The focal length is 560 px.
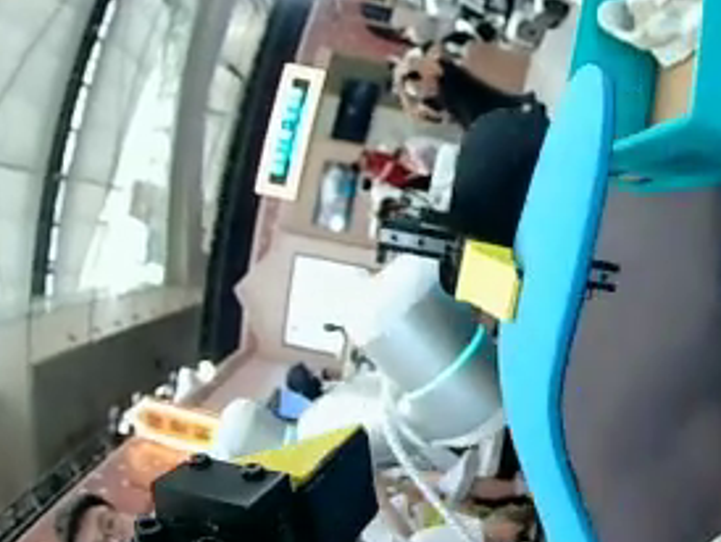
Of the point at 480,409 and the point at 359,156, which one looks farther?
the point at 359,156

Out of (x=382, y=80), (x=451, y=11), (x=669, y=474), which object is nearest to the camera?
(x=669, y=474)

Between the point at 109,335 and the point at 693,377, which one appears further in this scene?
the point at 109,335

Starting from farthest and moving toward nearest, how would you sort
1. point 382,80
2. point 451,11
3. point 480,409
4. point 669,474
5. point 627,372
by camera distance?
point 382,80, point 451,11, point 627,372, point 669,474, point 480,409

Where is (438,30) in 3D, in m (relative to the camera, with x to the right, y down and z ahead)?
(0.677, -2.462, 5.320)

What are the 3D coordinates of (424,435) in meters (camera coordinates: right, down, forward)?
(0.055, 0.157, 0.517)

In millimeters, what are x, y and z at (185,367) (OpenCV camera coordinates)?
(-2522, 1304, 7441)

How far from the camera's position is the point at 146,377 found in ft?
22.17

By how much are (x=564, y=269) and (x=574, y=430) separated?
30.21 inches

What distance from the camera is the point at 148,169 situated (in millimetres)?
6714

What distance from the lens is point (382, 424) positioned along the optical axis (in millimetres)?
539

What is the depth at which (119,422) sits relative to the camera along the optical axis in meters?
6.03

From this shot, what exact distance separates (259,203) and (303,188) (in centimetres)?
71.7

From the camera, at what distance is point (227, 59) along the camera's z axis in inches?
271.19

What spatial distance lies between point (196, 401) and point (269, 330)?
1683 millimetres

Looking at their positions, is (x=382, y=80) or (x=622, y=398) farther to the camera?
(x=382, y=80)

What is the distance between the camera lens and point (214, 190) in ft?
24.96

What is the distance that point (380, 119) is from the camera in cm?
687.7

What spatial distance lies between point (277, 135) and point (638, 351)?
704.1cm

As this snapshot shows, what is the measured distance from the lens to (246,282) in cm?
760.2

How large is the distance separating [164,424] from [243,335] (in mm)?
2914

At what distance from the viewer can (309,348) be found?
24.391 ft

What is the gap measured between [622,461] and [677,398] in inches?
6.22
